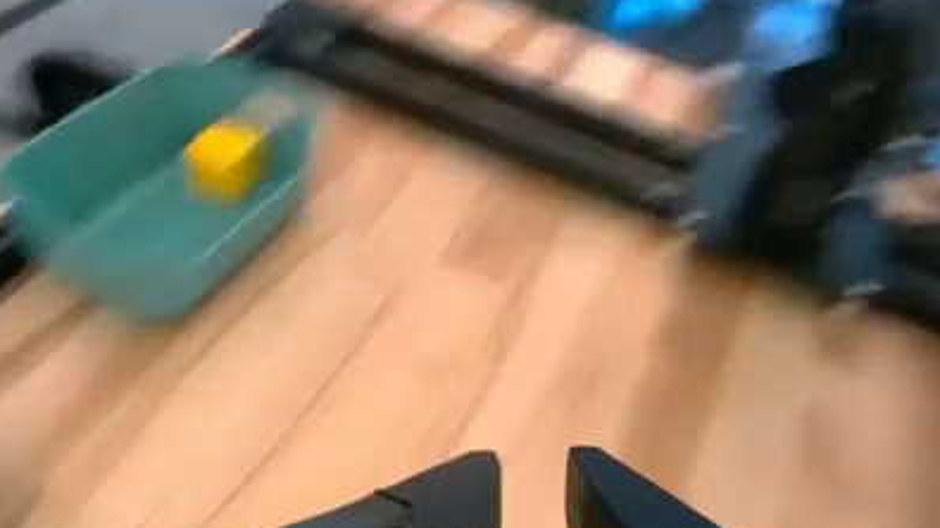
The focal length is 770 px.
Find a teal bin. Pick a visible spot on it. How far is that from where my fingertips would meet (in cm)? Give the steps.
Where the fingertips would meet: at (529, 485), depth ≈ 11.0 cm
Teal bin: at (134, 239), depth ≈ 42.4 cm
Forward = object depth - fingertip depth = 42.4 - 11.0 = 31.4 cm
Right of the fingertips ≈ -18.8 cm
Down from the fingertips ≈ -8.1 cm
Distance = sqrt(forward^2 + right^2 + down^2) = sqrt(31.4^2 + (-18.8)^2 + (-8.1)^2) = 37.5 cm
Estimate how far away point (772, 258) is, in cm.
47.6
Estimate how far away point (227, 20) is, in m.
2.10
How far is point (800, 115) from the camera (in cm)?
42.8
